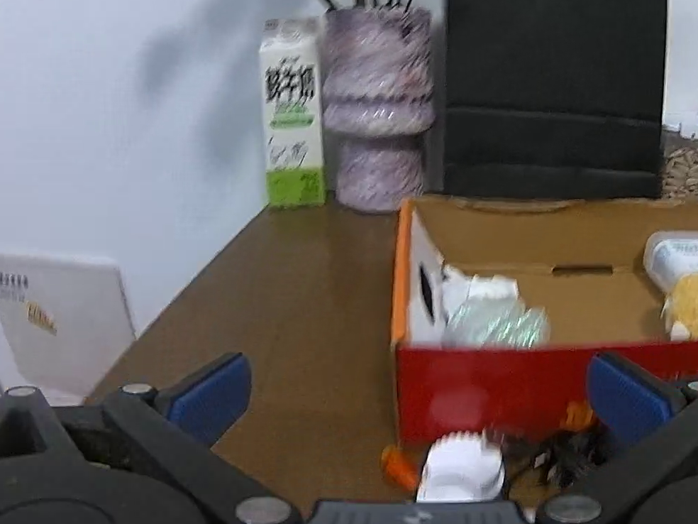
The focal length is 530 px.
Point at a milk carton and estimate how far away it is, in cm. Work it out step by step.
Pixel: (291, 113)
Edges: (261, 113), (320, 112)
Size in the image = √((320 - 261)² + (113 - 112)²) = 59 px
True size ≈ 7.2 cm
Distance from the camera = focal length × true size / size in the image = 530 × 7.2 / 59 = 64.7 cm
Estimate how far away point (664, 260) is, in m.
0.416
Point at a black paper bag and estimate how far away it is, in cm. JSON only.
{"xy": [556, 70], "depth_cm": 56.1}
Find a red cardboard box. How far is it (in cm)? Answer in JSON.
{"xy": [543, 383], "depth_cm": 24.9}
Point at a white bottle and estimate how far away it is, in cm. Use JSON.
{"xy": [684, 258], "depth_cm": 39.7}
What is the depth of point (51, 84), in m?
0.732
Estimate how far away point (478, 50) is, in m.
0.562
